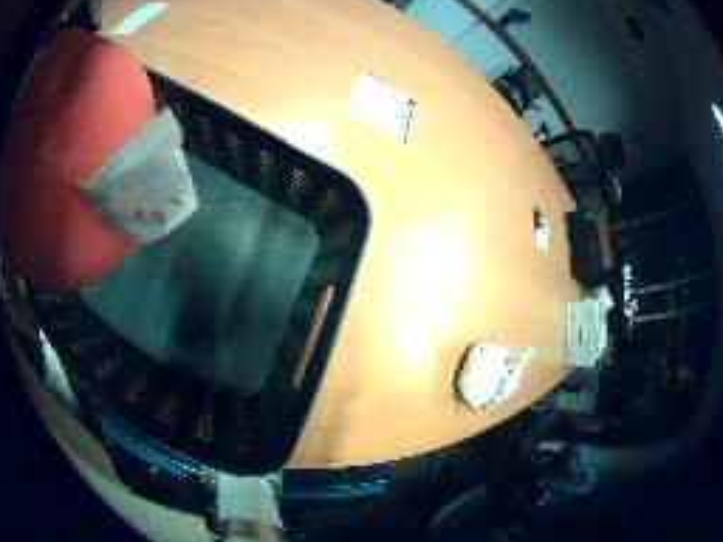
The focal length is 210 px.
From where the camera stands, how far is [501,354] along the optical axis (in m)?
0.352

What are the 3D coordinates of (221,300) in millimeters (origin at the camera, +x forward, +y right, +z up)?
(246, -179, -44)

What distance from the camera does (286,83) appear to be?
280 mm

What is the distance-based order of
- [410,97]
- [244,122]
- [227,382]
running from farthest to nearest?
[410,97]
[227,382]
[244,122]

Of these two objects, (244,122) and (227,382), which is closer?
(244,122)

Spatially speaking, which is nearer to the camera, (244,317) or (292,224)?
(244,317)

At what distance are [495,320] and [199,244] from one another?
62.6 cm

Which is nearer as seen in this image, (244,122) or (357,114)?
(244,122)

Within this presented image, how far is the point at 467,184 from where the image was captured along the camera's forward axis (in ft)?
1.514

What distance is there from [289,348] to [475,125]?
0.769m

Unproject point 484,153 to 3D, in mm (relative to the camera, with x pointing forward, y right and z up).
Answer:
(516, 382, 349)

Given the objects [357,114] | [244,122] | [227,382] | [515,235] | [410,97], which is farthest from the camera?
[515,235]

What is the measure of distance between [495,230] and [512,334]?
309 mm

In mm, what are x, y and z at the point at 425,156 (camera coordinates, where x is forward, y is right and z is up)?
(404, 140, 249)

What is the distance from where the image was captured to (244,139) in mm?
164

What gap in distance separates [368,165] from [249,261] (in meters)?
0.254

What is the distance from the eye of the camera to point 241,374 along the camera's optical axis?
0.253 m

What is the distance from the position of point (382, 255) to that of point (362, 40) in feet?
1.926

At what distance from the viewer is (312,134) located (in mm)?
303

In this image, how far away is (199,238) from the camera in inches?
9.18

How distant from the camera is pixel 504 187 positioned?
1.793 ft

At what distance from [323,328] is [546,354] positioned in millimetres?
958

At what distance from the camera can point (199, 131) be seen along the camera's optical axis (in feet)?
0.545
